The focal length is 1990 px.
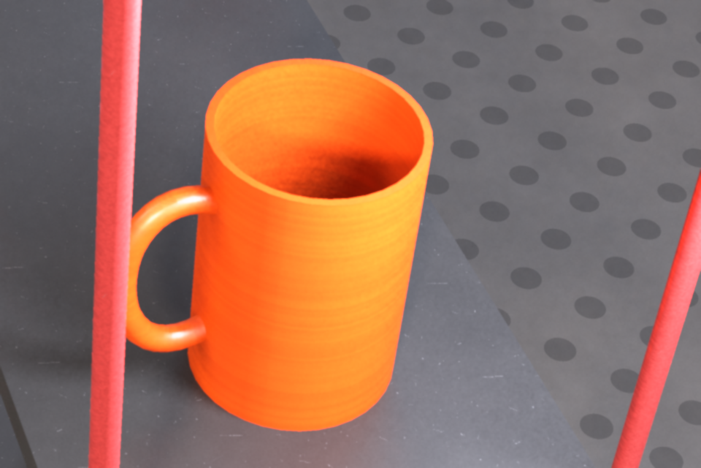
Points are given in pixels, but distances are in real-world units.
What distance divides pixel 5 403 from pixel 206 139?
0.462 ft

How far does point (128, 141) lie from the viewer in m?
0.52

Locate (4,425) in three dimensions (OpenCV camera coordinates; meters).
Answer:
(-0.189, 0.104, 1.089)

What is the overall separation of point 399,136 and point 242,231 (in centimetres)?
7.6

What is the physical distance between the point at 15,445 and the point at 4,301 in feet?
1.06

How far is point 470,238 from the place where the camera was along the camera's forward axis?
1.27 metres

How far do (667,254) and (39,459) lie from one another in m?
0.65

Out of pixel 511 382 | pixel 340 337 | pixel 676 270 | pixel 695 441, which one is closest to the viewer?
pixel 676 270

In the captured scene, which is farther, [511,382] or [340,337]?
[511,382]

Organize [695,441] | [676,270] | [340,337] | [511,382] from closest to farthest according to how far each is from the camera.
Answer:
[676,270], [340,337], [511,382], [695,441]

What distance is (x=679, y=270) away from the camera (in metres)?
0.65

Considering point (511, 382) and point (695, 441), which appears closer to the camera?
point (511, 382)

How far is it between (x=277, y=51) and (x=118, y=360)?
35.8 cm

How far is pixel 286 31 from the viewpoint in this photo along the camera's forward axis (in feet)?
3.02

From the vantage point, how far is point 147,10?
36.27 inches

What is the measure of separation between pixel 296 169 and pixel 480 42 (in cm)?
68.7

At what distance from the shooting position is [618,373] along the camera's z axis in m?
1.19

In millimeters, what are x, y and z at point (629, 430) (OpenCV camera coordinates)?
(98, 69, 703)

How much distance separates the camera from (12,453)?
3.526 ft

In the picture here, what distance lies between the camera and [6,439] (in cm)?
108.1

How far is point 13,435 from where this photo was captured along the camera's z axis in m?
1.08

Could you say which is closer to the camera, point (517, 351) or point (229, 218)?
point (229, 218)

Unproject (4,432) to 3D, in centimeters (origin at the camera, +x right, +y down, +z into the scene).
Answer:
(-18.8, 10.8, 108.5)
